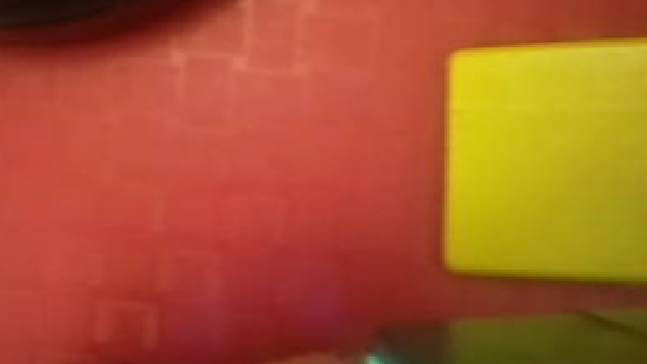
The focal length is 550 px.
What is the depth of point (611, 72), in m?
0.06
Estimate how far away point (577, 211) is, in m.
0.07
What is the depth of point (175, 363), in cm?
7.6
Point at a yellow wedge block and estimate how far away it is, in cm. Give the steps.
Location: (641, 159)
Edges: (631, 40), (631, 281)
Apparent size = 281 - 40 = 241 px
Actual size: about 2.9 cm
Distance = focal length * actual size / apparent size = 550 * 2.9 / 241 = 6.6 cm
